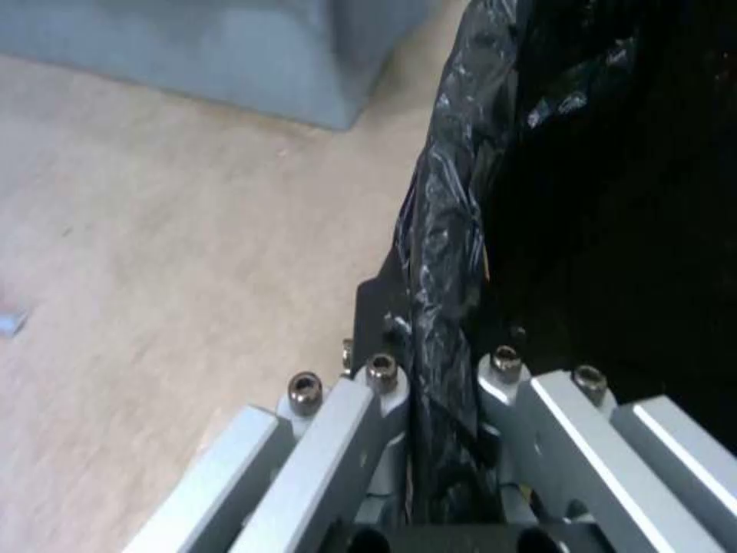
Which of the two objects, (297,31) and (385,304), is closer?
(385,304)

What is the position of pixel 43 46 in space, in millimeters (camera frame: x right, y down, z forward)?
(-722, -389, 834)

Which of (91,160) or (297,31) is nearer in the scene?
(297,31)

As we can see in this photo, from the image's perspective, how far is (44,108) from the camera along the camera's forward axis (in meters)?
0.801

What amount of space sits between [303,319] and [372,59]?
0.279 meters

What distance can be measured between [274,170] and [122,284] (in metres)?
0.258

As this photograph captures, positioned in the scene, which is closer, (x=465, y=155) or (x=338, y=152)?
(x=465, y=155)

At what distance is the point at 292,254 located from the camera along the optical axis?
532 mm

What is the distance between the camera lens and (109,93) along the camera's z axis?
2.566ft

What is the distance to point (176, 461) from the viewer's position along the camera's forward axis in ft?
1.413

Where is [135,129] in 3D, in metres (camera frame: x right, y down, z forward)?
(-0.443, -0.215, 0.714)

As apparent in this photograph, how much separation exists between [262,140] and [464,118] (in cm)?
58.0

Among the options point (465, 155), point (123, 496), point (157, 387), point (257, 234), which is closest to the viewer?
point (465, 155)

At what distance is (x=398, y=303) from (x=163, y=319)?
492mm

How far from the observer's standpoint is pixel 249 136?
0.653 metres

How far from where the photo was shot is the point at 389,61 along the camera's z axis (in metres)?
0.684

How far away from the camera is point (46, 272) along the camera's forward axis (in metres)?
0.591

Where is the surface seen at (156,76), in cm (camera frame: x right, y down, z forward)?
(-40.5, -29.3, 71.9)

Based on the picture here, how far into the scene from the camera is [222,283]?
52.8cm

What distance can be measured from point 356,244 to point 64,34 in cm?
72.7

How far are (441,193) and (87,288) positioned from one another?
2.074ft

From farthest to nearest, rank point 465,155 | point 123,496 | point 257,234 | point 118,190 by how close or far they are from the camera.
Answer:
1. point 118,190
2. point 257,234
3. point 123,496
4. point 465,155

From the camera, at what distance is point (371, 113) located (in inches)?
24.85
